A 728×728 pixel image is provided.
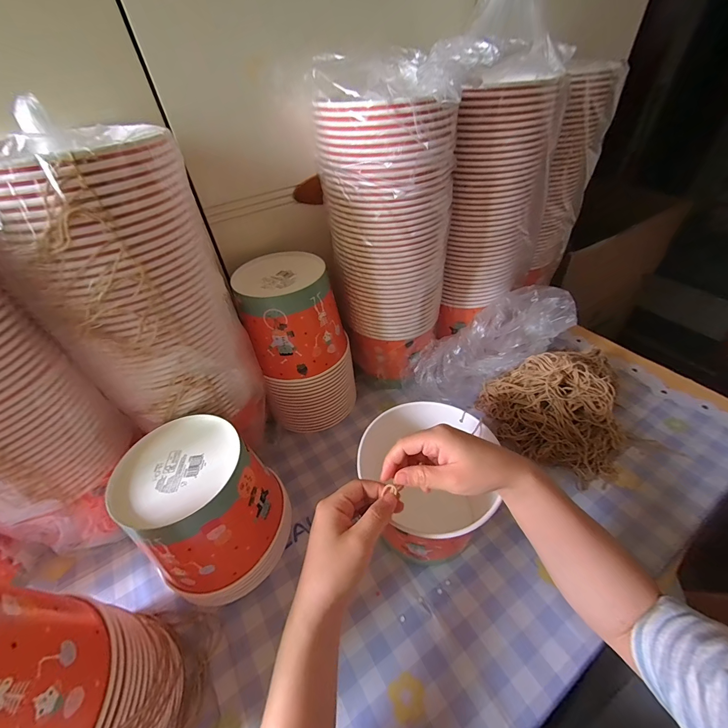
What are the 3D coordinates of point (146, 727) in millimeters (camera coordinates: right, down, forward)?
(-191, 318, 294)

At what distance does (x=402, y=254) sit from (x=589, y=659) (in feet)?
1.625

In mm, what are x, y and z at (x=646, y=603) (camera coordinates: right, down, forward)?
(257, 218, 305)

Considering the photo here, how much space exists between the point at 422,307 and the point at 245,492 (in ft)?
1.136

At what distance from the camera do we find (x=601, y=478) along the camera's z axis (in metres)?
0.489

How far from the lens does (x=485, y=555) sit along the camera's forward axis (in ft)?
1.393

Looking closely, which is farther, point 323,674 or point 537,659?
point 537,659

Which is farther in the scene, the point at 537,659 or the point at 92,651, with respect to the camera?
the point at 537,659

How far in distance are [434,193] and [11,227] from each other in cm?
38.9

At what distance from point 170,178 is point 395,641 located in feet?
1.679

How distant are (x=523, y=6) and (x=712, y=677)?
65.1cm

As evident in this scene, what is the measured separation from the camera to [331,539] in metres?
0.273

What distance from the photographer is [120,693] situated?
27.1 centimetres

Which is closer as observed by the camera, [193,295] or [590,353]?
[193,295]

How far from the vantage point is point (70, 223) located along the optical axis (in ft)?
0.828

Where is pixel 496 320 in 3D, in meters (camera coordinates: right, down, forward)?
(0.211, -0.069, 0.535)

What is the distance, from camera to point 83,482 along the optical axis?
375mm

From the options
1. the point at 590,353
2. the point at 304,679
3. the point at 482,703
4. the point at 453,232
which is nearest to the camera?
the point at 304,679

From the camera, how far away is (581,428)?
1.646 ft

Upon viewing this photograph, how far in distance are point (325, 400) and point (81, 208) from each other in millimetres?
384

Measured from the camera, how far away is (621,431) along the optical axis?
53.8cm

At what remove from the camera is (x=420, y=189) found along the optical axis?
0.390 meters

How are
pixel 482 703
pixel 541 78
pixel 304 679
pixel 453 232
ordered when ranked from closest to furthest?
1. pixel 304 679
2. pixel 482 703
3. pixel 541 78
4. pixel 453 232
